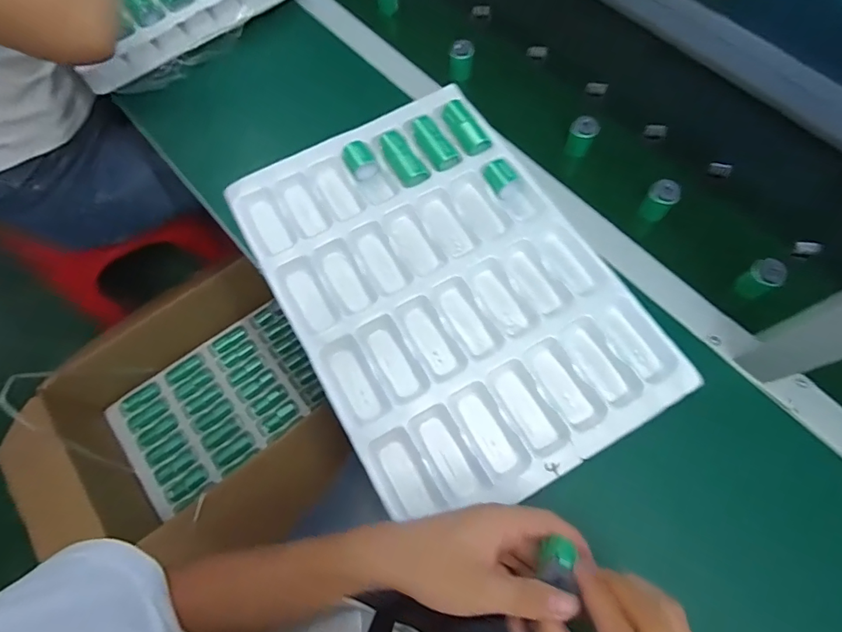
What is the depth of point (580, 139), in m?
0.545
